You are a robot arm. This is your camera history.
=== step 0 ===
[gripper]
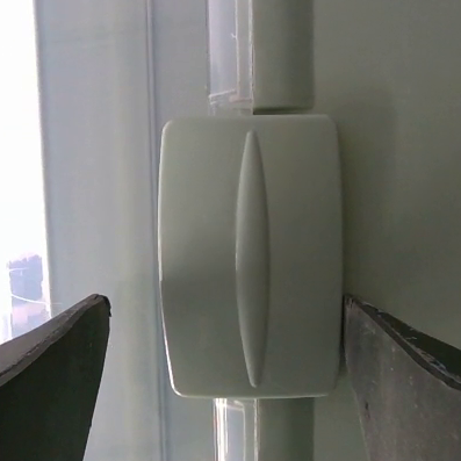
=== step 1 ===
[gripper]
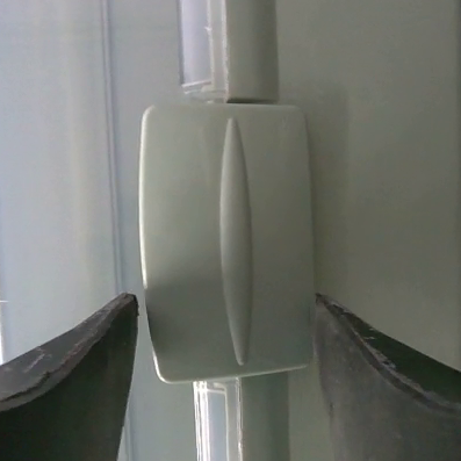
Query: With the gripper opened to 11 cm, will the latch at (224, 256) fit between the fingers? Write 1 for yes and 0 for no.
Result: 1
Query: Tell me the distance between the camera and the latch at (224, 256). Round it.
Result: About 14 cm.
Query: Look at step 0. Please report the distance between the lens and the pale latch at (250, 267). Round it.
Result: Approximately 14 cm.
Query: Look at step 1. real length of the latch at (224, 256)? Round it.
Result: 9 cm.
